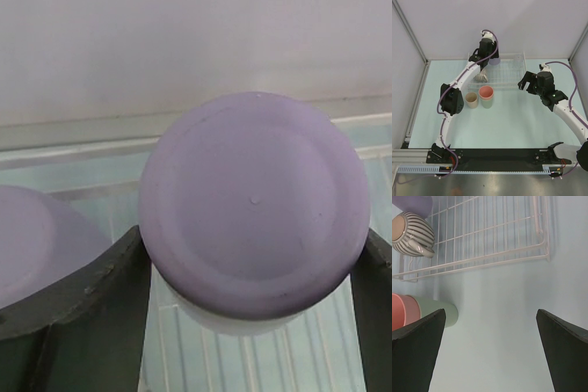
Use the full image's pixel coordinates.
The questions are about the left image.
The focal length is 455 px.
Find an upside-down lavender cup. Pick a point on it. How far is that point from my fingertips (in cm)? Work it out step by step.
Where the fingertips would meet: pixel (254, 238), depth ≈ 14.9 cm
Upside-down lavender cup: pixel (254, 206), depth ≈ 11.4 cm
Ahead = object depth − fingertip depth = 11.4 − 14.9 = -3.5 cm
Right of the fingertips ≈ 0.0 cm
Down from the fingertips ≈ -1.2 cm
Distance = √(ahead² + right² + down²) = √((-3.5)² + 0.0² + (-1.2)²) = 3.7 cm
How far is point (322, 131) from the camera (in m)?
0.121
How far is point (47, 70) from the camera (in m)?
0.318
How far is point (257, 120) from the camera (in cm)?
12.1
